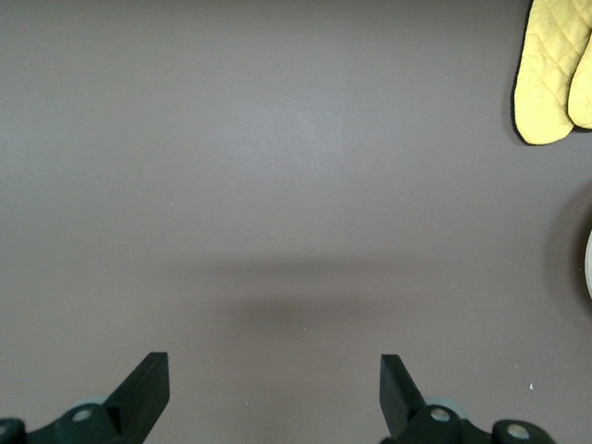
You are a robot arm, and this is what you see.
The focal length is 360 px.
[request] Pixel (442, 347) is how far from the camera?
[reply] 59.2 centimeters
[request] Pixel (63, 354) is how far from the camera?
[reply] 59.9 centimeters
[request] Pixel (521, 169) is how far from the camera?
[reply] 56.0 centimeters
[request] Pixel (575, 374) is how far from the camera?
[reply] 59.5 centimeters
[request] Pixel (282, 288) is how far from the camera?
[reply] 57.9 centimeters
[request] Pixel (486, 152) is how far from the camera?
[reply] 55.8 centimeters
